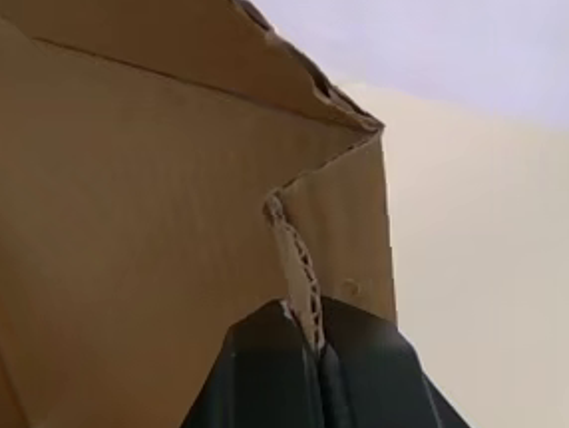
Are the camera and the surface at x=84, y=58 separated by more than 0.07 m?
yes
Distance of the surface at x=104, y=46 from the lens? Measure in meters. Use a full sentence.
From the look of it, the surface at x=104, y=46 is 0.136 m from the camera.
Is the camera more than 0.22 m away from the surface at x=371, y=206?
no
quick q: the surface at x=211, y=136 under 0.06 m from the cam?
no
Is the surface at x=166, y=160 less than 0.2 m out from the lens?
yes
